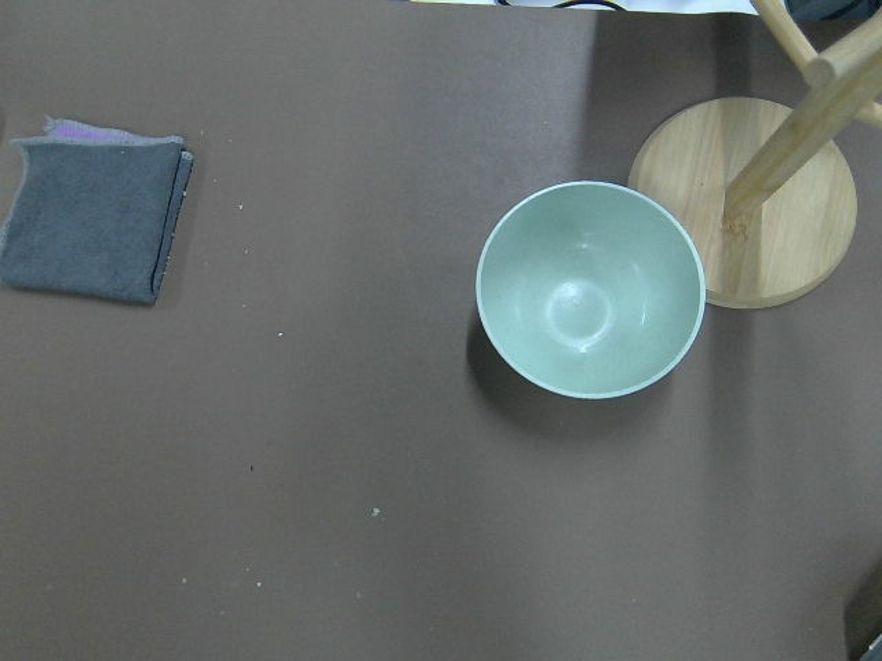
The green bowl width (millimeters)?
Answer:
approx. 134 mm
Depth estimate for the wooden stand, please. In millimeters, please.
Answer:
approx. 388 mm
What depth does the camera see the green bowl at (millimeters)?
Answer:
approx. 428 mm
